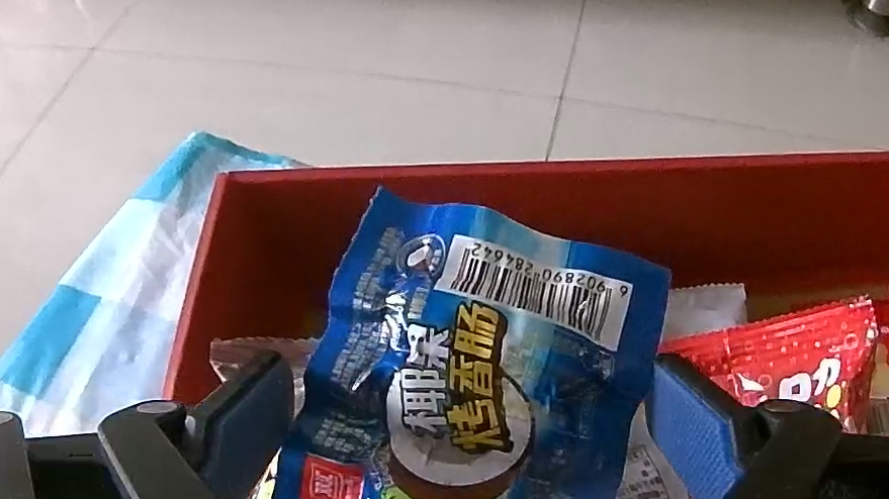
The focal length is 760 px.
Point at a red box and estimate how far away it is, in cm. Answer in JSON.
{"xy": [579, 186], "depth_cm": 25.2}
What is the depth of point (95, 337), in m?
0.286
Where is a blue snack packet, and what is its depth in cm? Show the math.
Pixel: (477, 393)
Endpoints: (308, 367), (624, 461)
Apparent size = √((624 - 308)² + (461 - 367)²) = 330 px
Physical size ≈ 6.5 cm
Distance = focal length × physical size / apparent size = 760 × 6.5 / 330 = 15.0 cm
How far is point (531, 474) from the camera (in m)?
0.138
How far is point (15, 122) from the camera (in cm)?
79.0
